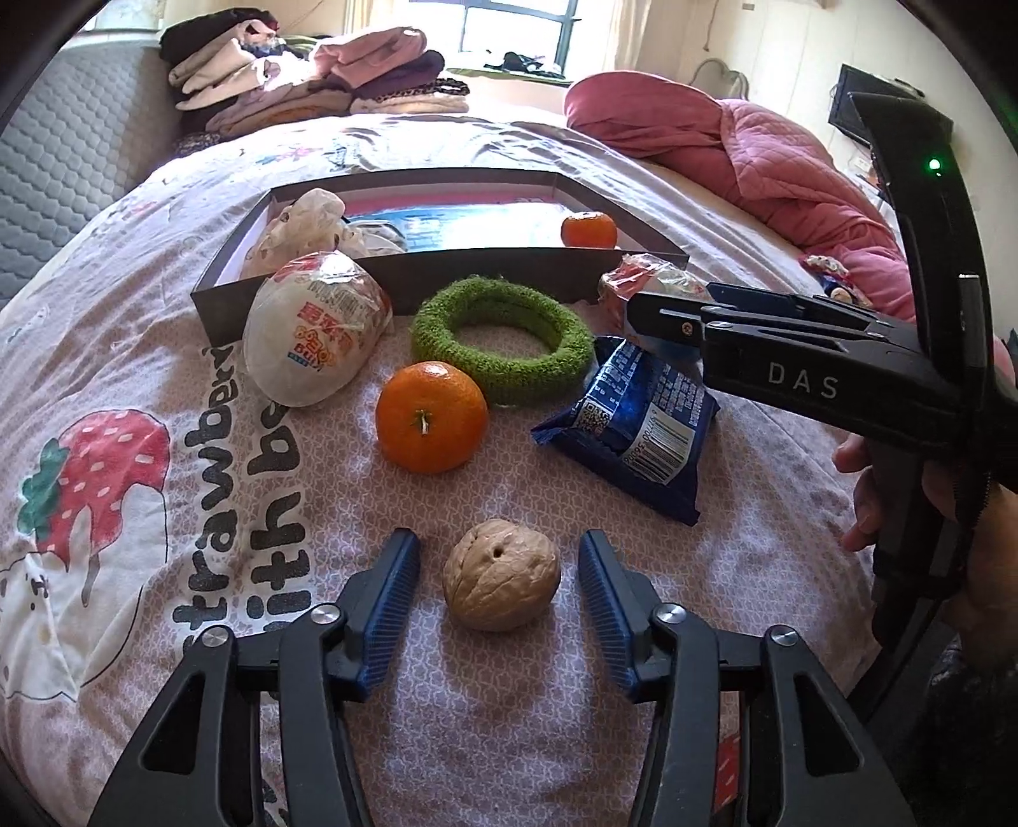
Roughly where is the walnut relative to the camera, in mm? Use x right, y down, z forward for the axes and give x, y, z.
(-1, 35, 95)
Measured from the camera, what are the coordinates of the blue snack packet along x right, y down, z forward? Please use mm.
(48, -6, 135)
